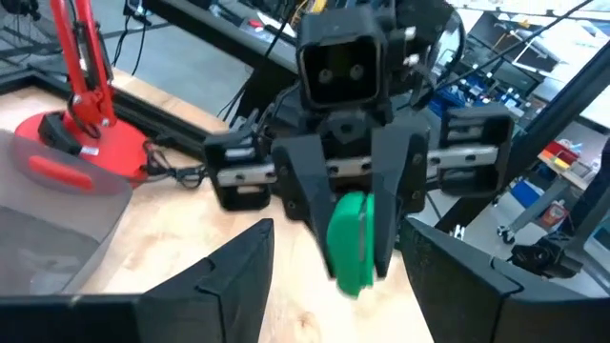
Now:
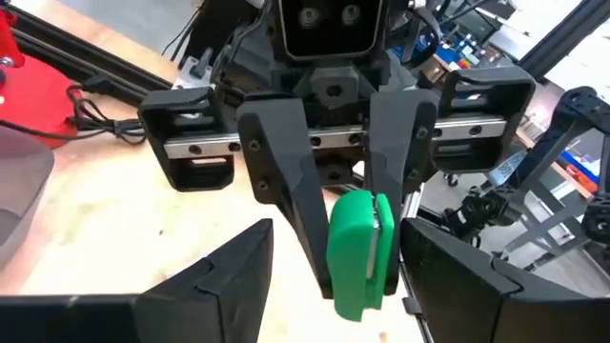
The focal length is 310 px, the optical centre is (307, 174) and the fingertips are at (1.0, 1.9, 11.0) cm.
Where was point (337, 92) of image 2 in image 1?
[349, 130]
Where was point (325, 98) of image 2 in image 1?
[339, 134]
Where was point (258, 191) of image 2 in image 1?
[288, 209]
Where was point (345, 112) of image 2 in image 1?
[357, 146]
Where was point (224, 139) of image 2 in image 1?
[262, 170]
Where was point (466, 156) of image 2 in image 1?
[470, 183]
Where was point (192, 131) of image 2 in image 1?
[238, 164]
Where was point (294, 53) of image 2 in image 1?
[317, 102]
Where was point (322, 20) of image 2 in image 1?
[335, 77]
